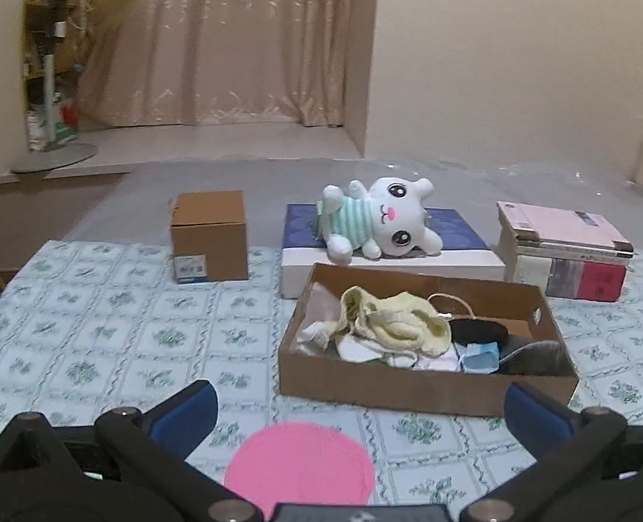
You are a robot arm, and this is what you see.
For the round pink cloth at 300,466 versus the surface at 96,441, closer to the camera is the surface at 96,441.
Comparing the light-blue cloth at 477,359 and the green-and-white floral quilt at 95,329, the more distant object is the green-and-white floral quilt.
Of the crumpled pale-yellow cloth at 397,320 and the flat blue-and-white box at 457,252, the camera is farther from the flat blue-and-white box.
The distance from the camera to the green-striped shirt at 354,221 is 655 millimetres.
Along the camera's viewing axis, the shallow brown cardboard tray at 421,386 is 444 millimetres out.
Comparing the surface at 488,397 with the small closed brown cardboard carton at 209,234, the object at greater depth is the small closed brown cardboard carton at 209,234.
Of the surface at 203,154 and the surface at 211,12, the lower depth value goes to the surface at 203,154.
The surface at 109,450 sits 81 millimetres from the camera.
